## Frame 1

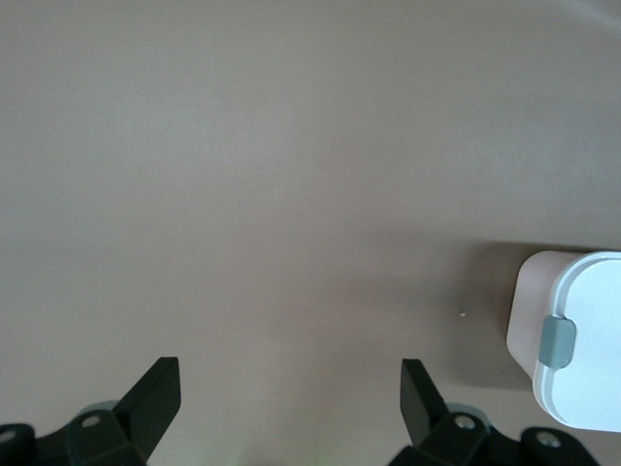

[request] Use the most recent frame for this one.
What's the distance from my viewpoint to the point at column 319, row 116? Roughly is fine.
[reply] Estimated at 585 mm.
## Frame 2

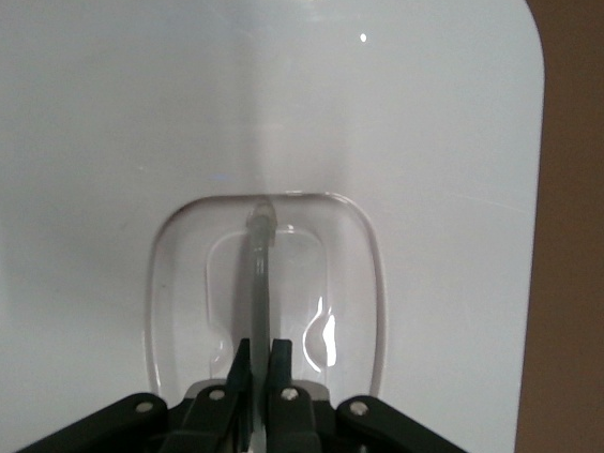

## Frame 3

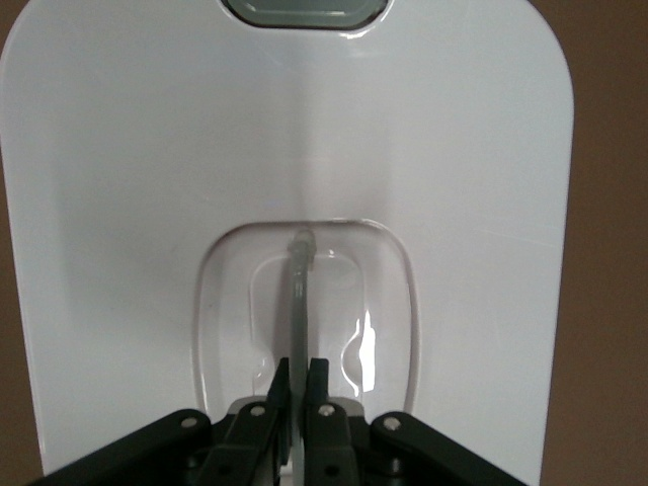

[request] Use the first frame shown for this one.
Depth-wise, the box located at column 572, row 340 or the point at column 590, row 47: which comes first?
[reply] Closer: the box located at column 572, row 340
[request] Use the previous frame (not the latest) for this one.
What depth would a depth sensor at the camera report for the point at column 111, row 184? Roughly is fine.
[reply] I'd estimate 150 mm.
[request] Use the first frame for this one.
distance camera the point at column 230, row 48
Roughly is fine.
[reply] It's roughly 570 mm from the lens.
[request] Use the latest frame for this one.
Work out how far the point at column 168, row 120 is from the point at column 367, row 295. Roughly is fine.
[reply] Roughly 114 mm.
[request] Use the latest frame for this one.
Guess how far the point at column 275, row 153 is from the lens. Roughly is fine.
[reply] About 168 mm.
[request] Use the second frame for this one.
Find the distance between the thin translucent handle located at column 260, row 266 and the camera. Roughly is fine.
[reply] Roughly 158 mm from the viewpoint.
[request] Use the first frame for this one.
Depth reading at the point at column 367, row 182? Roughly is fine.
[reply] 599 mm, roughly.
